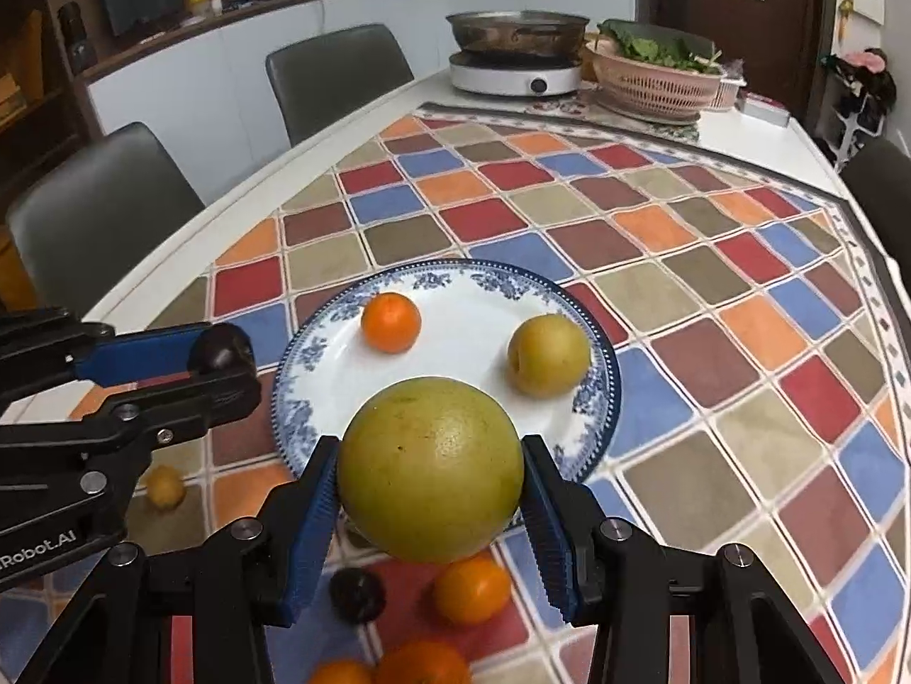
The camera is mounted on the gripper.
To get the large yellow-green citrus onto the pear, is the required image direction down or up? up
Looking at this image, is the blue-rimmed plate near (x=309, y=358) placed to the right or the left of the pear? left
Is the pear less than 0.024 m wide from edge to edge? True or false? false
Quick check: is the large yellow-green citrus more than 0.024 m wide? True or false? true
